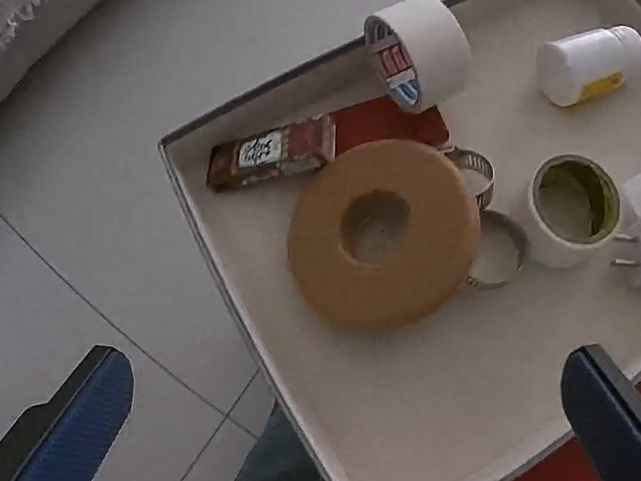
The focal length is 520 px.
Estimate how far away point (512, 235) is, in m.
0.226
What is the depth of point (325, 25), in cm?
87.1
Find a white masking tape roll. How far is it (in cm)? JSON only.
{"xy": [416, 43], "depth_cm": 21.1}
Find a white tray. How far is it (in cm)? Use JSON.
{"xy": [421, 417], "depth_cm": 20.6}
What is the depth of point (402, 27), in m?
0.212
